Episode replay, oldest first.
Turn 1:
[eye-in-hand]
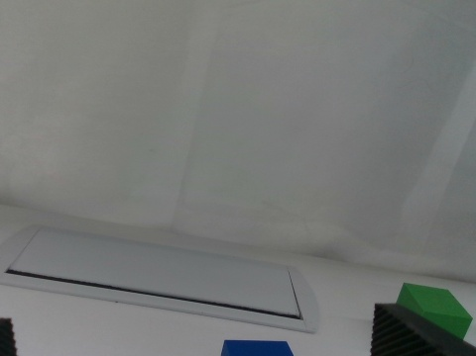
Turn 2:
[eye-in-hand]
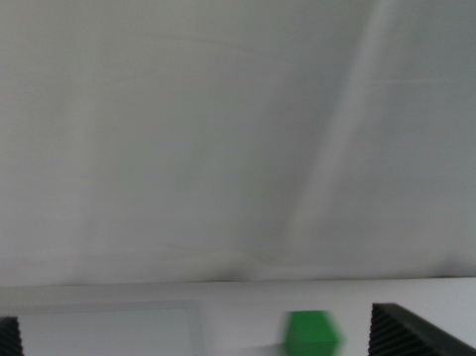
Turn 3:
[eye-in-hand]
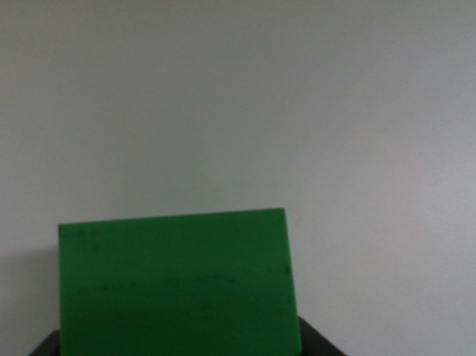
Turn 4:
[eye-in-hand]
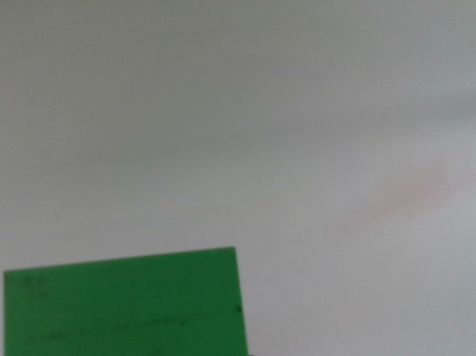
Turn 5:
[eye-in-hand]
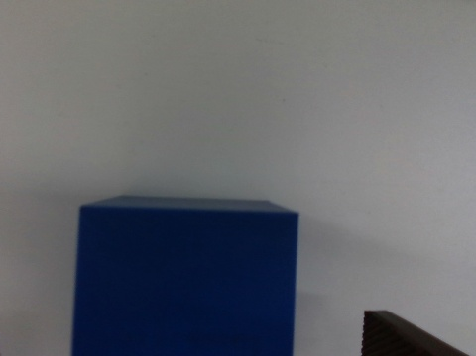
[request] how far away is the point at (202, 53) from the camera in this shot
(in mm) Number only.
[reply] 153
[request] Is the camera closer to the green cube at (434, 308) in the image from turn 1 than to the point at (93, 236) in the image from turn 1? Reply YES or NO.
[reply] YES
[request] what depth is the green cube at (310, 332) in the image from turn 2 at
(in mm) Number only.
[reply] 497
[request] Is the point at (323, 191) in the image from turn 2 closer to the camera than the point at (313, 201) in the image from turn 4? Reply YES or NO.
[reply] NO
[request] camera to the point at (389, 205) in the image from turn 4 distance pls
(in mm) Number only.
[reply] 301
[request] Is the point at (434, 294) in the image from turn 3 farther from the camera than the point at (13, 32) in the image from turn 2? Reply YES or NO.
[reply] NO
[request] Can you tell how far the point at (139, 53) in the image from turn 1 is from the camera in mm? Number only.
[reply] 488
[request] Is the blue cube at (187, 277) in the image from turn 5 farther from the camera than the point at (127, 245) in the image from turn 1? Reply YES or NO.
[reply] NO
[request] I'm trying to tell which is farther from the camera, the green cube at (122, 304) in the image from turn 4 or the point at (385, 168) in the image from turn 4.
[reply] point at (385, 168) in the image from turn 4
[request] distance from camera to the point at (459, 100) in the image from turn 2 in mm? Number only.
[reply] 610
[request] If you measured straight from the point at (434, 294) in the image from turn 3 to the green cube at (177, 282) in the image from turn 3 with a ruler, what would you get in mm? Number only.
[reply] 108
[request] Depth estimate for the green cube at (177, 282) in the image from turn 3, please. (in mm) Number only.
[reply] 90
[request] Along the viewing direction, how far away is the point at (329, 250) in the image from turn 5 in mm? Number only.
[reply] 166
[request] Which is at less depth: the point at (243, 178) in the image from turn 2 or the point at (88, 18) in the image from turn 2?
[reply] point at (88, 18) in the image from turn 2
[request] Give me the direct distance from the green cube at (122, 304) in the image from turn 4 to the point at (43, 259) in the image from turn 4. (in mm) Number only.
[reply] 218
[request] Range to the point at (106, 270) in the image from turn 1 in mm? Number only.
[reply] 463
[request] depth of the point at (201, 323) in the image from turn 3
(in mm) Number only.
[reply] 90
